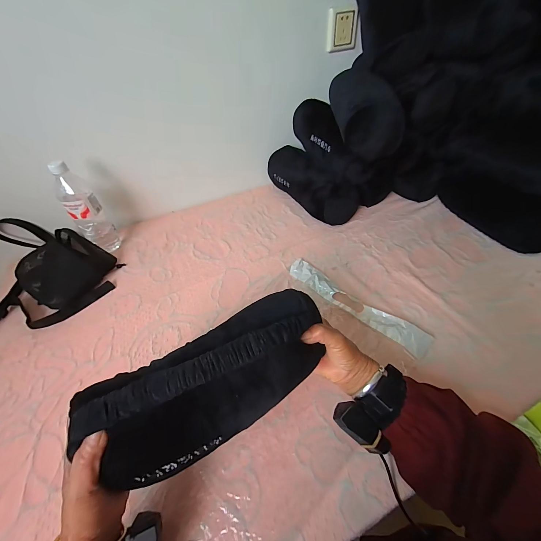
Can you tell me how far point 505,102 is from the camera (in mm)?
602

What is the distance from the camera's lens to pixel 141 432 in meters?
0.240

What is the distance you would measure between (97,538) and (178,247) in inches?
21.32

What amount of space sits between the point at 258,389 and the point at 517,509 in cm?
25.7

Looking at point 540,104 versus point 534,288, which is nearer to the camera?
point 534,288

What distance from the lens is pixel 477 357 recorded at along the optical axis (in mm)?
430

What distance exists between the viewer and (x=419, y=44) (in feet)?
1.649

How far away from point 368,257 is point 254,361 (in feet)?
1.447

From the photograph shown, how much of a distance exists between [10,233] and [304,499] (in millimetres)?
835

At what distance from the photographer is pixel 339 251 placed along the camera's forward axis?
2.051 ft

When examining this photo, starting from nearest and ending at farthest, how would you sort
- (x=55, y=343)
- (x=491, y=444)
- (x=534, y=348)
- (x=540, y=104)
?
(x=491, y=444) < (x=534, y=348) < (x=55, y=343) < (x=540, y=104)

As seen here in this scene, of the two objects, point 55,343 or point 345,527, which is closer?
point 345,527

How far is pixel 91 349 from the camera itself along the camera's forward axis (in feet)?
1.598

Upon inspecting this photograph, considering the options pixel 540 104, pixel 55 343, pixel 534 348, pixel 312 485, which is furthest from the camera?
pixel 540 104

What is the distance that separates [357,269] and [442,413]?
32.5 centimetres

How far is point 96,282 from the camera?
0.590m

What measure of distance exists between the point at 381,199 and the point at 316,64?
417 mm

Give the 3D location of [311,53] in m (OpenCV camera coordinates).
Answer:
(0.113, -0.593, 0.717)

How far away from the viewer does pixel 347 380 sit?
1.132ft

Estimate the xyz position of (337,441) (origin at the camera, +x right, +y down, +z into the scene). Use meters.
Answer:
(0.093, 0.236, 0.361)

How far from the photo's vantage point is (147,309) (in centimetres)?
54.6

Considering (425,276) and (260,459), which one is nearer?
(260,459)

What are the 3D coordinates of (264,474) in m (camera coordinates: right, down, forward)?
(-0.008, 0.267, 0.343)
